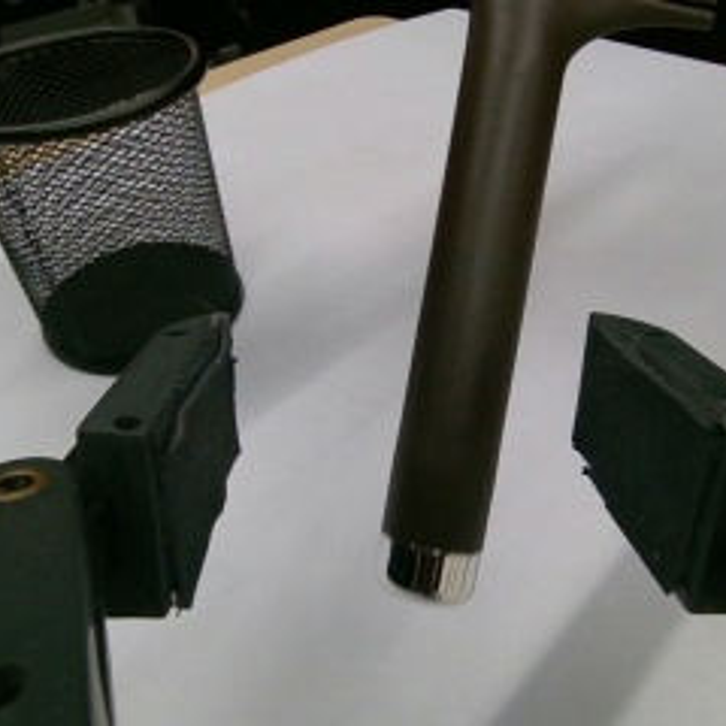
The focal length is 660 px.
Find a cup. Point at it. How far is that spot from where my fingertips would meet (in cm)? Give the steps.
Where the fingertips would meet: at (424, 375), depth ≈ 11.2 cm
Cup: at (128, 167), depth ≈ 20.0 cm
Forward = object depth − fingertip depth = 20.0 − 11.2 = 8.8 cm
Right of the fingertips ≈ -8.3 cm
Down from the fingertips ≈ -6.2 cm
Distance = √(forward² + right² + down²) = √(8.8² + (-8.3)² + (-6.2)²) = 13.6 cm
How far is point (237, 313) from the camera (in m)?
0.273
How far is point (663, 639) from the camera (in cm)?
16.9
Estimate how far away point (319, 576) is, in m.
0.186
